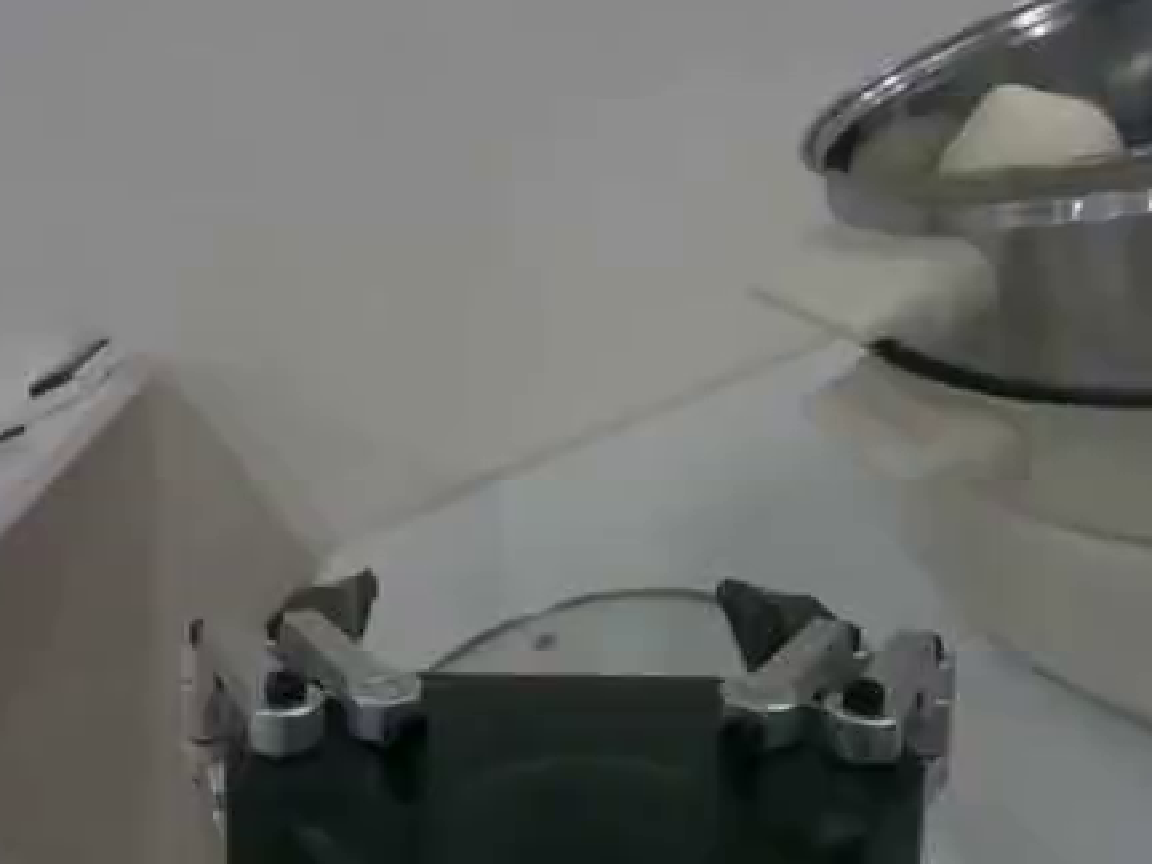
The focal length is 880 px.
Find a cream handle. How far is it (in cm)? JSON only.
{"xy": [924, 436], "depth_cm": 29.9}
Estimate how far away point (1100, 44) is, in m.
0.41
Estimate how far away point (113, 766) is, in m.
0.77
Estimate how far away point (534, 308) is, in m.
0.66
